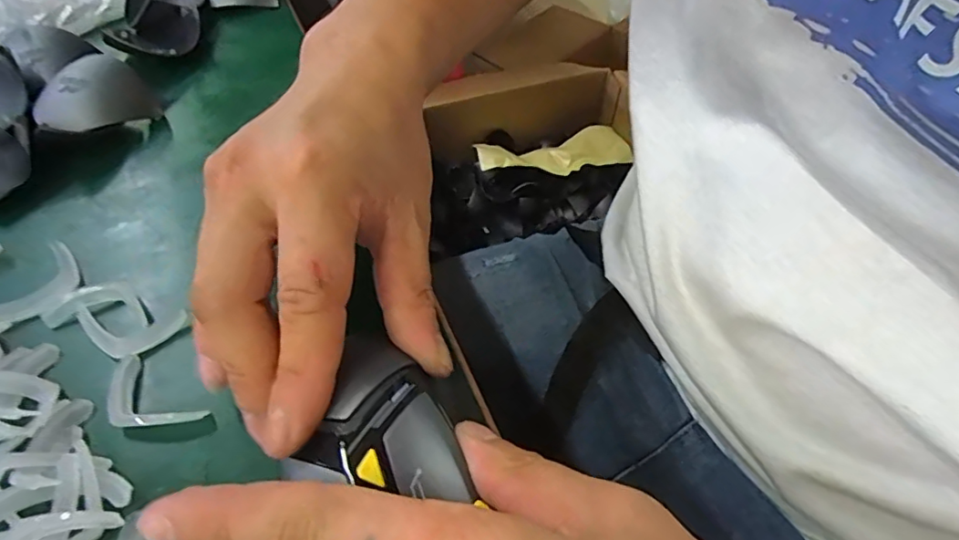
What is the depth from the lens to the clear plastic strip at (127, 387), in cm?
21.8
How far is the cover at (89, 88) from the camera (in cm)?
31.6
